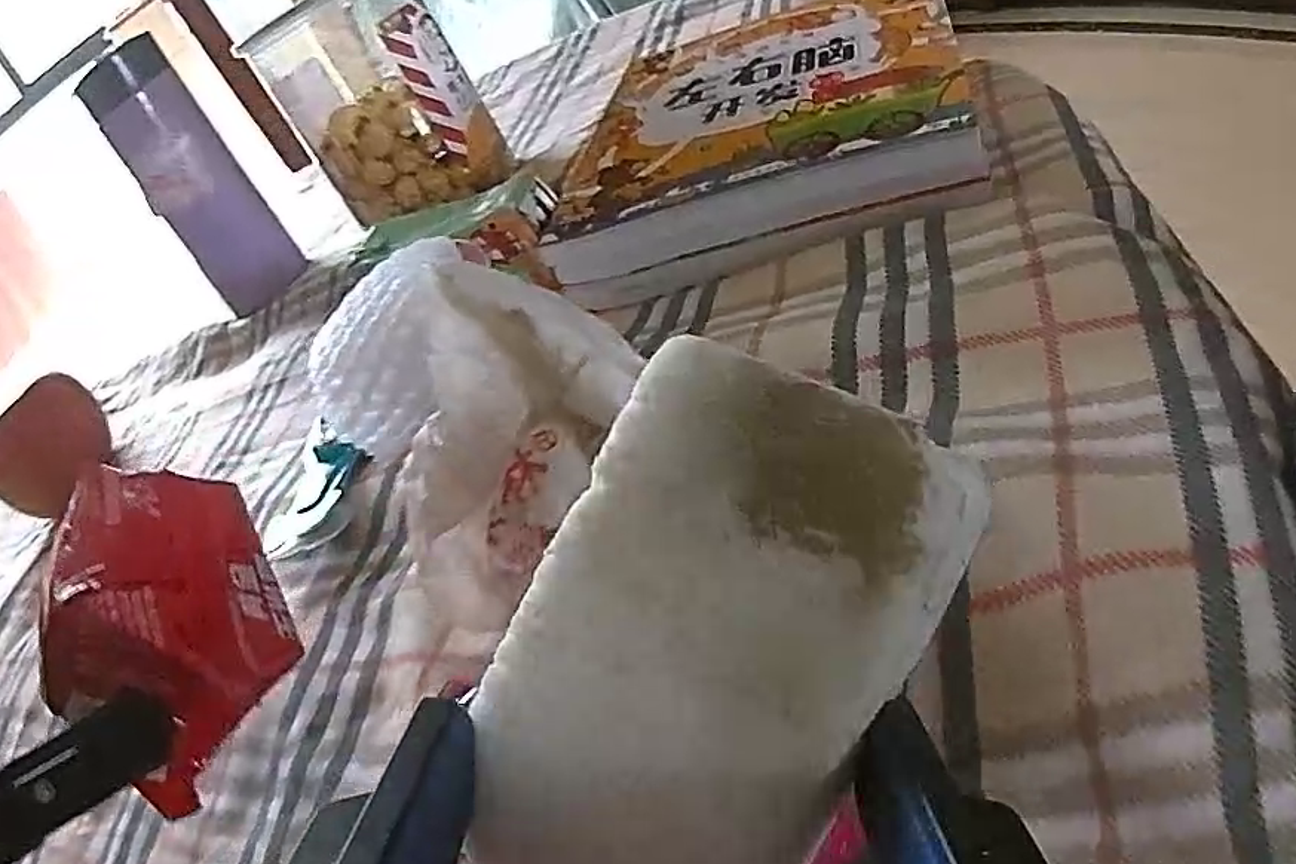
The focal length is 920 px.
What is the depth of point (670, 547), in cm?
11.2
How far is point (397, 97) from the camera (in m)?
0.419
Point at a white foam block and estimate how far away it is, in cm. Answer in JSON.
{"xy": [726, 652], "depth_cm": 10.6}
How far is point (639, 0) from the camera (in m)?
1.649
